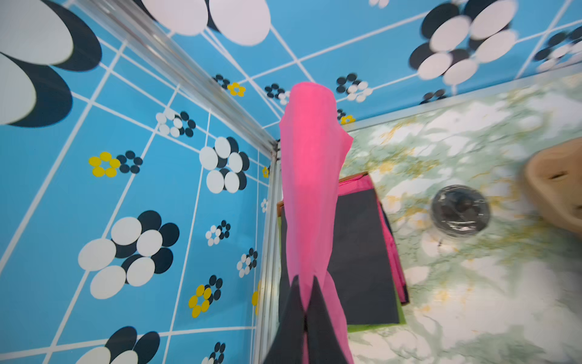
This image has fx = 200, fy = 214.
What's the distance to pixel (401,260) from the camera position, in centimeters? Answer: 36
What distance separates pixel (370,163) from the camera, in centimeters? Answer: 45
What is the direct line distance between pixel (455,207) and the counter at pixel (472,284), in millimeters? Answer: 144
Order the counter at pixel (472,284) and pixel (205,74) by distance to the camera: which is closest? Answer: counter at pixel (472,284)
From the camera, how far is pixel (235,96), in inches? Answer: 18
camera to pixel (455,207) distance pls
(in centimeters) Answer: 26
